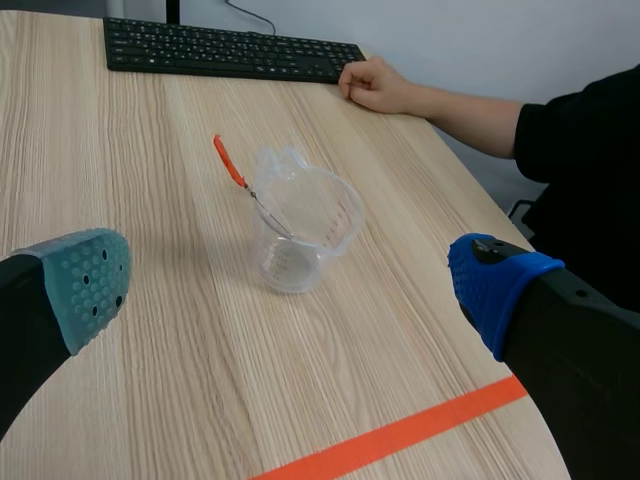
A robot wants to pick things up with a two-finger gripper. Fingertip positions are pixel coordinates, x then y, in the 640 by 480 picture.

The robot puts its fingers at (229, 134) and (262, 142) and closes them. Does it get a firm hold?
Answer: No

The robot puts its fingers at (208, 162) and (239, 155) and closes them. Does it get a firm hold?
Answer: Yes

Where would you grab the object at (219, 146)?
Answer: [[207, 173], [248, 169]]

